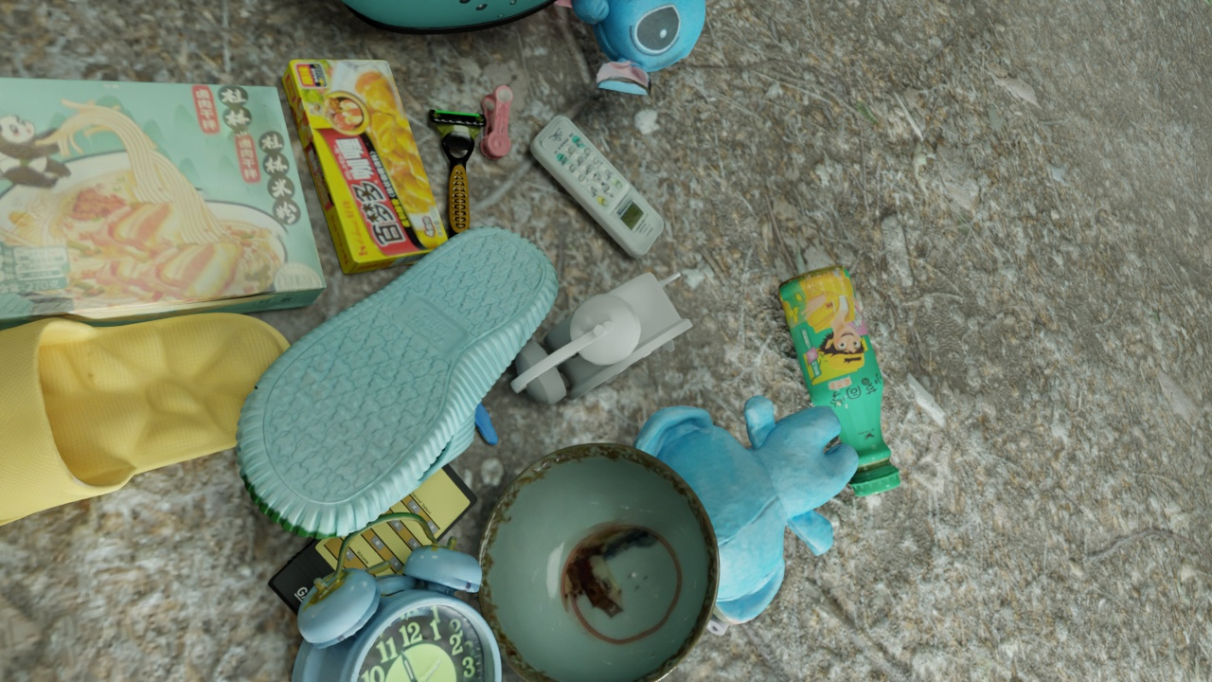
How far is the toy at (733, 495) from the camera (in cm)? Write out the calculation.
Edge pixels: (660, 409), (761, 612)
Physical size ~ 17.7 cm
Size in the image = sqrt((761 - 660)**2 + (612 - 409)**2) = 227 px
Focal length ~ 870 px
Distance = focal length * physical size / size in the image = 870 * 17.7 / 227 = 67.8 cm
